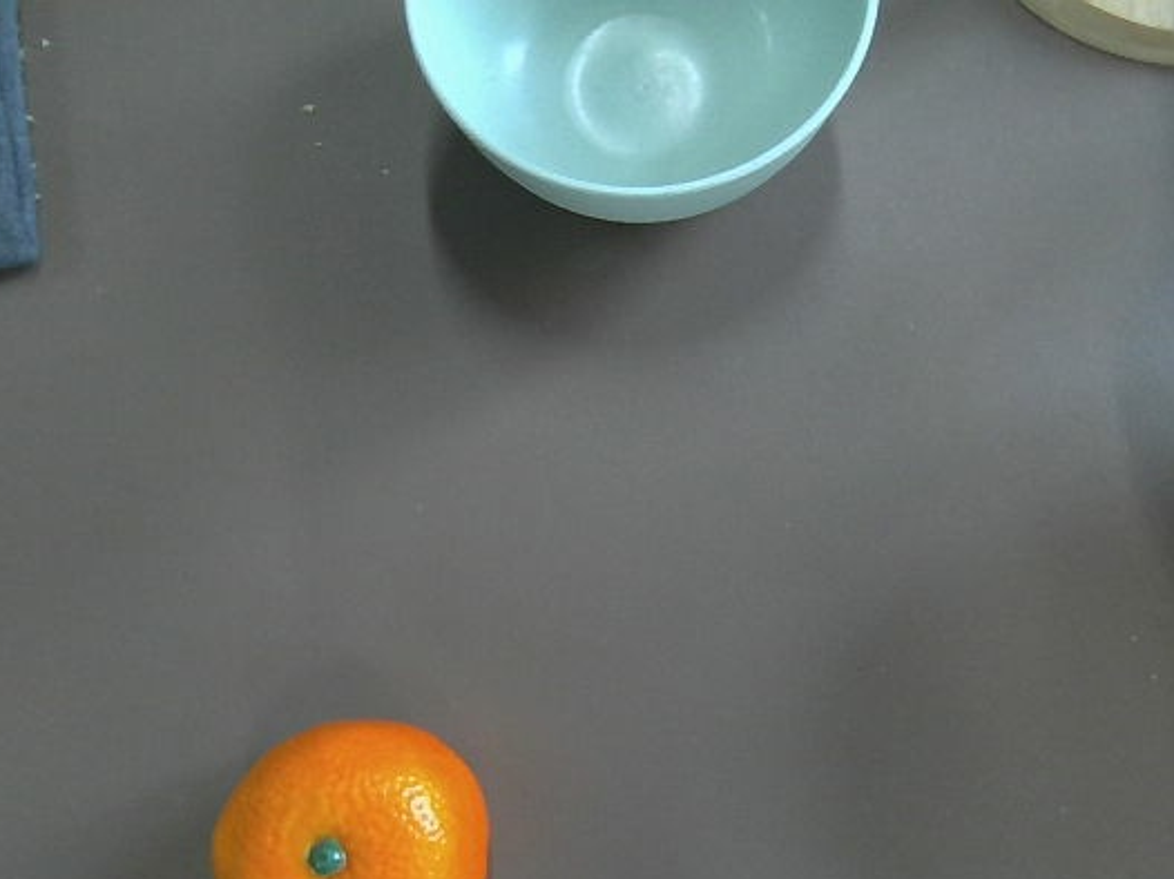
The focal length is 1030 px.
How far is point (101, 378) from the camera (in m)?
0.34
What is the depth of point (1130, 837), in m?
0.31
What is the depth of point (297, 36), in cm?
35.8
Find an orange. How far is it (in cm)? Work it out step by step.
Position in the image: (353, 835)
Edge pixels: (213, 855), (487, 855)
Size in the image = 487 − 213 = 274 px
Physical size ≈ 7.0 cm
Distance from the camera = focal length × physical size / size in the image = 1030 × 7.0 / 274 = 26.3 cm
